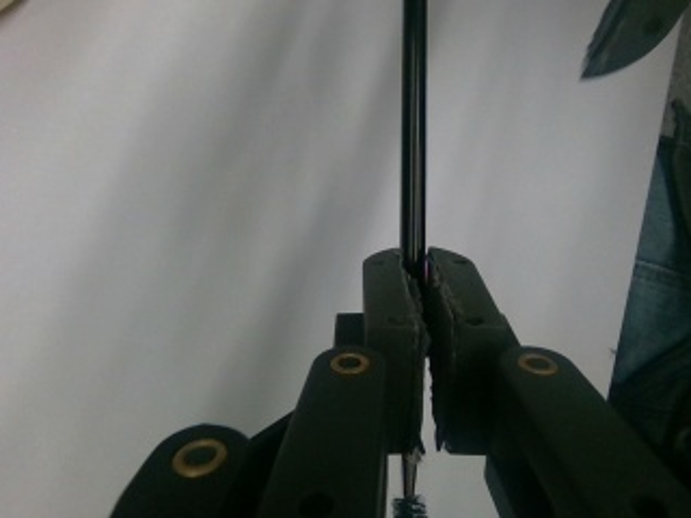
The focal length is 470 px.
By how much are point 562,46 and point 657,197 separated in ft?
0.50

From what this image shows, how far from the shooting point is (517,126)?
20.4 cm

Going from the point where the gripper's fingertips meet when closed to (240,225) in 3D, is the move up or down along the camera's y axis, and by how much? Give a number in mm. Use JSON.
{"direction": "up", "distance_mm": 21}

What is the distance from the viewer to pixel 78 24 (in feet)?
0.71

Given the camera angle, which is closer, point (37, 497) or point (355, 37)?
point (37, 497)

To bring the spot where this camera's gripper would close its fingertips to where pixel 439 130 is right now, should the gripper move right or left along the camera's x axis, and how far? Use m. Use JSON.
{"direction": "right", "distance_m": 0.025}

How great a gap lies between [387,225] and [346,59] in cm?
7.9

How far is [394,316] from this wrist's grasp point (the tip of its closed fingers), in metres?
0.04

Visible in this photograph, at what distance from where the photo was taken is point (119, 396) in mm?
186

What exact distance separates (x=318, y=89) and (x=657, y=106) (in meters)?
0.15

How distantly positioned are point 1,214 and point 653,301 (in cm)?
35.7

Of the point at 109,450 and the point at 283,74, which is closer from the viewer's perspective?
the point at 109,450

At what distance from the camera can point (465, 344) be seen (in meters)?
0.07

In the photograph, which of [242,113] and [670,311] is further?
[670,311]

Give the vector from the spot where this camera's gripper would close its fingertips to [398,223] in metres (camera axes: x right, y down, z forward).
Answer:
(0.006, -0.022, 0.084)

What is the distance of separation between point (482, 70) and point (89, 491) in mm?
235

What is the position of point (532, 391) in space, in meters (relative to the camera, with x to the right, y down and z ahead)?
(0.026, 0.018, 0.063)

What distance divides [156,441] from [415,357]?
14.5 centimetres

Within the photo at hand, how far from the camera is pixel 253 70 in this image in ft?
0.69

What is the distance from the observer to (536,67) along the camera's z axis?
0.21 meters

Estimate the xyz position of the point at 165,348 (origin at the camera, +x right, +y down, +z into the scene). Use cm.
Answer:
(-7.1, 3.5, 18.9)

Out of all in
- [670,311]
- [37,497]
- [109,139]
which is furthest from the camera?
[670,311]

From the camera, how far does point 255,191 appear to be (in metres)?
0.20

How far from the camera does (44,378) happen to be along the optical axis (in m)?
0.19

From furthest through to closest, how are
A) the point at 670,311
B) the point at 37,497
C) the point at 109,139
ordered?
the point at 670,311, the point at 109,139, the point at 37,497

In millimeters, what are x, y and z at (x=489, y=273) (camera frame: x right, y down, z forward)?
(60, 6, 192)

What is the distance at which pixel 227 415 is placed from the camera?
18.4cm
